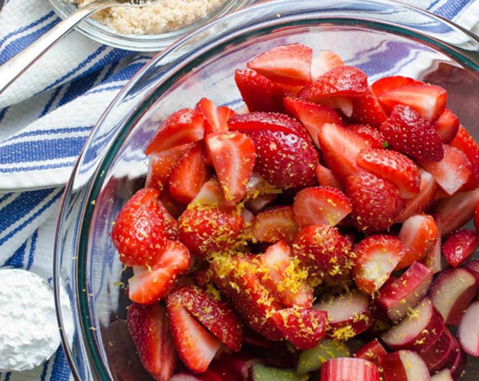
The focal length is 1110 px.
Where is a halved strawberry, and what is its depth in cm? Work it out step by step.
Position in the image: (232, 162)
Edge pixels: (226, 132), (238, 201)
Span in the image = sqrt((238 - 226)^2 + (201 - 132)^2) = 70 px
Physical span: about 3.0 cm
Distance from the camera = focal length * physical span / span in the image = 1110 * 3.0 / 70 = 47.6 cm
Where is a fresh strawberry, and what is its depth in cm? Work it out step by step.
Position in the image: (139, 229)
Edge pixels: (132, 265), (147, 187)
Span in the image = sqrt((147 - 132)^2 + (265 - 187)^2) = 79 px
Physical span: about 3.4 cm
Distance from the camera = focal length * physical span / span in the image = 1110 * 3.4 / 79 = 47.8 cm
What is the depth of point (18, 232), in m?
0.580
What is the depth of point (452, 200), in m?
0.503
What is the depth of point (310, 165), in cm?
47.9
